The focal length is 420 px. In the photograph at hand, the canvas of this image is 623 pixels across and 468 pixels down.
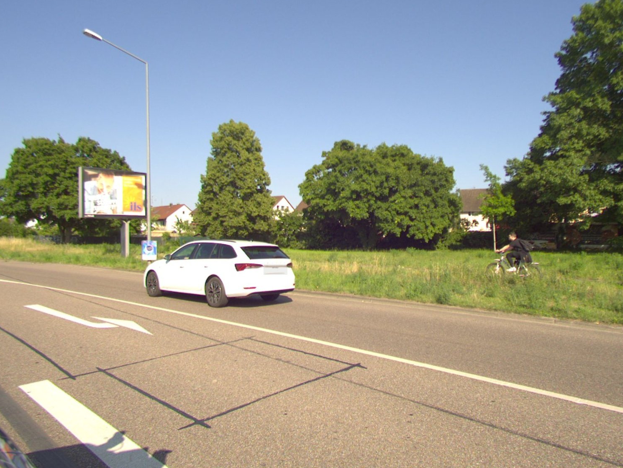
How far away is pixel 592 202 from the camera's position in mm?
28763

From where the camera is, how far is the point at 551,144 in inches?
1255

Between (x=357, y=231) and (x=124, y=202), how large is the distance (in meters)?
24.1

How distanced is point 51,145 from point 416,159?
46043mm

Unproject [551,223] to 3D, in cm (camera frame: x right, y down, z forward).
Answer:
(2452, -106, 4181)

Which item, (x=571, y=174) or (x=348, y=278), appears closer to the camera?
(x=348, y=278)

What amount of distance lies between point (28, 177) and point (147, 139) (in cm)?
4189

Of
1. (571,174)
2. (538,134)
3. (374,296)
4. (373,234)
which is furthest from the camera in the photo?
(373,234)

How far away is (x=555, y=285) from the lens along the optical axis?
10.1 m

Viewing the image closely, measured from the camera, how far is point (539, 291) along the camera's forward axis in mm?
9367

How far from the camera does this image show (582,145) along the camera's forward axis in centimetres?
3134

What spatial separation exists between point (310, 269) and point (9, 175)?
5844 cm

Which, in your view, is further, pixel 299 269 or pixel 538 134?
pixel 538 134

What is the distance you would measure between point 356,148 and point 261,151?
56.7 feet

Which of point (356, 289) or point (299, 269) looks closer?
point (299, 269)

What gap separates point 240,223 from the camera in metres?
46.5

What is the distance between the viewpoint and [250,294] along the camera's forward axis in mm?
8305

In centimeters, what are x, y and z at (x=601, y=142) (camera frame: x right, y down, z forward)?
(2366, -726, 3309)

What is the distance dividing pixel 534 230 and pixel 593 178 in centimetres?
1186

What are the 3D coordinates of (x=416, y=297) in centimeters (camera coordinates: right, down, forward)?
(242, 140, 951)

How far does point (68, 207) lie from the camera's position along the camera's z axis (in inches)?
2077

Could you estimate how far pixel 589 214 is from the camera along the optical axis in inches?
1186

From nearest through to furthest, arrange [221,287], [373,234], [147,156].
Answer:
[221,287]
[147,156]
[373,234]
